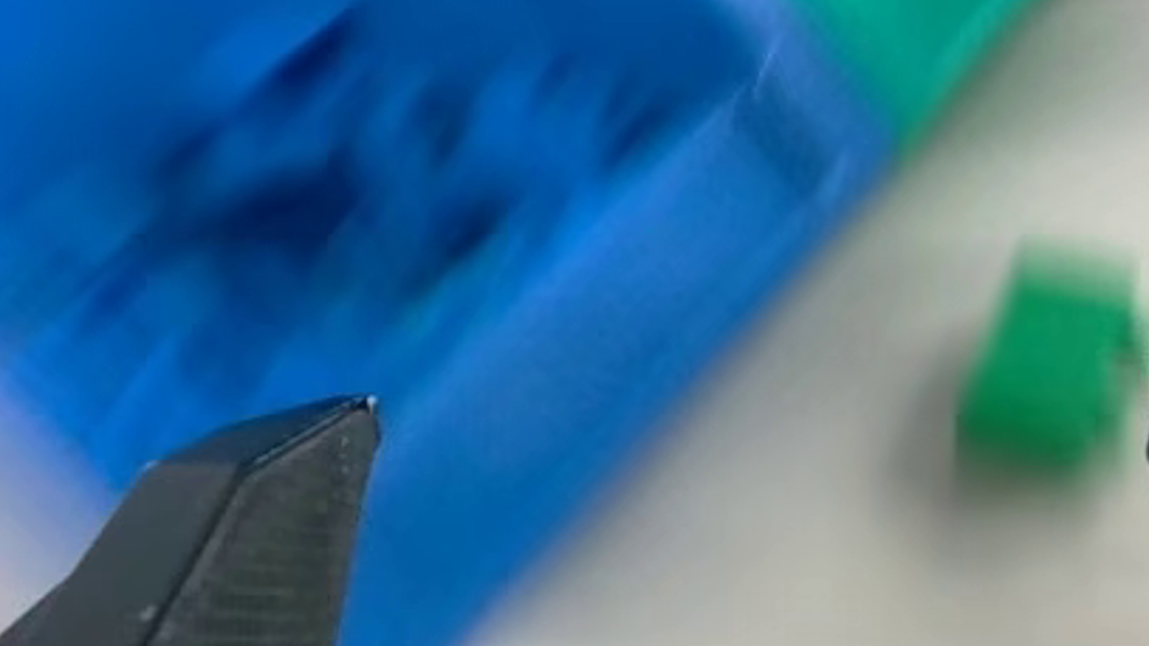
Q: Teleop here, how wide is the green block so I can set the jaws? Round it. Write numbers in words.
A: Two centimetres
